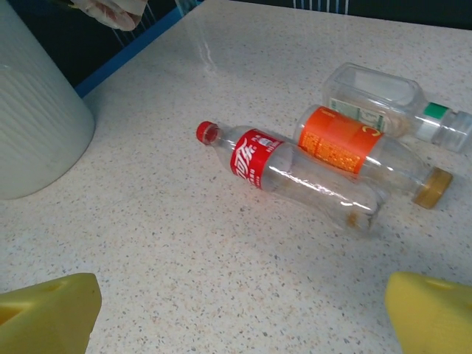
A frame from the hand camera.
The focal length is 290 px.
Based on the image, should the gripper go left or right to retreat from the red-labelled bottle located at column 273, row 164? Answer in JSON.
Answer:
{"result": "left"}
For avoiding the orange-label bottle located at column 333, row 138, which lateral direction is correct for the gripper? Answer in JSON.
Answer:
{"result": "left"}
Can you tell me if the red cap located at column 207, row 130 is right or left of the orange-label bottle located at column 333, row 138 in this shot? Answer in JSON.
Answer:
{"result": "left"}
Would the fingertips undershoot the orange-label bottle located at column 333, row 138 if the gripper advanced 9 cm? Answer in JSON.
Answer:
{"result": true}
